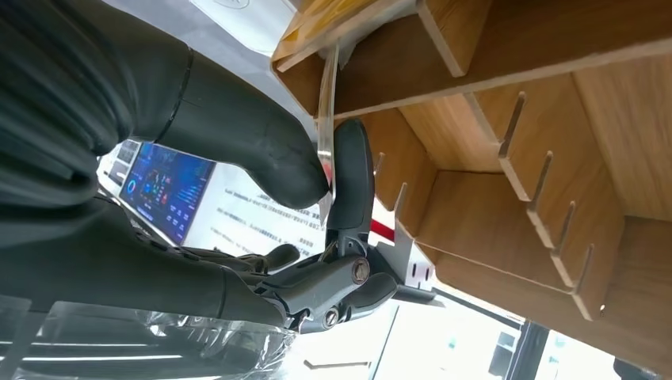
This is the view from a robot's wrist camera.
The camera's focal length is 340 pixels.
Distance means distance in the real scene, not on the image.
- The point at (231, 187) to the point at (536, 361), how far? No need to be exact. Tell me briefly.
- That's roughly 4.1m.
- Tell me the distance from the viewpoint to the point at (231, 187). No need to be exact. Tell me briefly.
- It's 4.9m away.
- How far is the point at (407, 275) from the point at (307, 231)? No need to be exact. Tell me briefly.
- They're about 2.5m apart.
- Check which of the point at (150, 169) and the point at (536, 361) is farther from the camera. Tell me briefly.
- The point at (150, 169).
